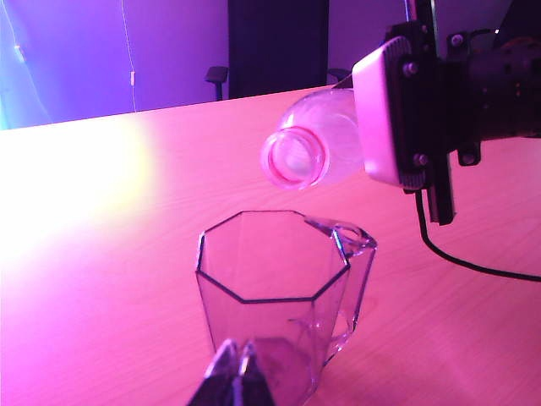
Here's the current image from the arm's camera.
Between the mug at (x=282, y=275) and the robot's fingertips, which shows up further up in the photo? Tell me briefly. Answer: In the photo, the mug at (x=282, y=275) appears further up.
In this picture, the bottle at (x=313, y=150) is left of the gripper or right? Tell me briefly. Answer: It's right for the bottle at (x=313, y=150).
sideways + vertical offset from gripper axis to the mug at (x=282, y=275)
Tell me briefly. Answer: You'd move 11 mm right and 82 mm down.
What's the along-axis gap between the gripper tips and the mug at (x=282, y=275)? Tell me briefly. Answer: 131 mm along the approach axis.
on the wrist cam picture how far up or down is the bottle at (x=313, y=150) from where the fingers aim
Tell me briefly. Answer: Jog 6 mm up.
